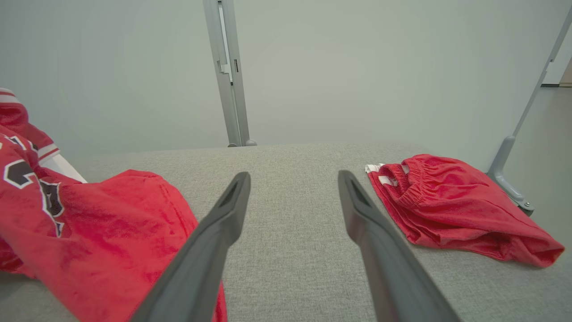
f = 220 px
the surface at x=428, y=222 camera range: 0.238 m
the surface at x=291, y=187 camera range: 0.312 m
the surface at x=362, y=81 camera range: 0.556 m
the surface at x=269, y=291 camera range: 0.191 m
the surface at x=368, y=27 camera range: 0.496 m
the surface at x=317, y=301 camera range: 0.185 m
